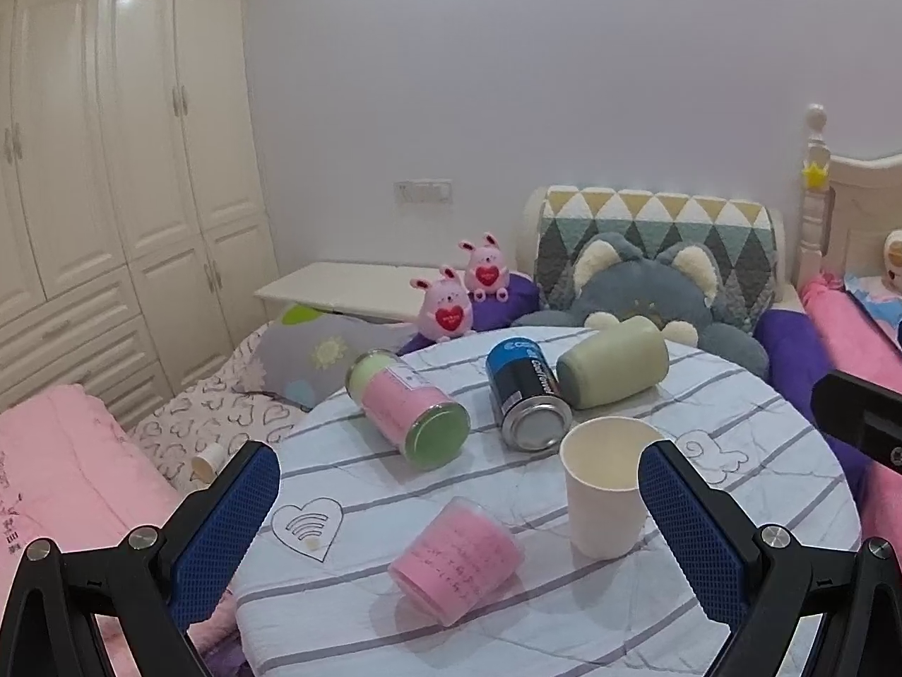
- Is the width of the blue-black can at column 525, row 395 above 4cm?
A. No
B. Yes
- B
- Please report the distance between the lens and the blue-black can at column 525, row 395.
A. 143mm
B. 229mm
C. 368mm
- C
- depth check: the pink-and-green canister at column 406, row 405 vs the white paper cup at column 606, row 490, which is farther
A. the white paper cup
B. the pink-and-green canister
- B
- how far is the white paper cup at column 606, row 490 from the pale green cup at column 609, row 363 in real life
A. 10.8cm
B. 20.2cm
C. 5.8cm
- B
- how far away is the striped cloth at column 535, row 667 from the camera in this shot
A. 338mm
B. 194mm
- B
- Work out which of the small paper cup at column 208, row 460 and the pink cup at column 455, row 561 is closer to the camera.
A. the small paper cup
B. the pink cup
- B
